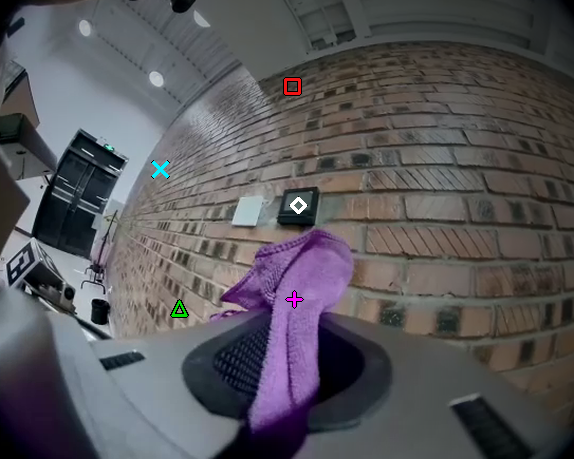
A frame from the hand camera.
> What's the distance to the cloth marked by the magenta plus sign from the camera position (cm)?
7.5 cm.
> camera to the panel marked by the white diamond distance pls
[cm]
34.8 cm.
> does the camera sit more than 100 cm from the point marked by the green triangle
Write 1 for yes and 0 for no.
0
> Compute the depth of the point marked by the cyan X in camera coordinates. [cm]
154.0 cm.
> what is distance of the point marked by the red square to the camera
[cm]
63.3 cm.
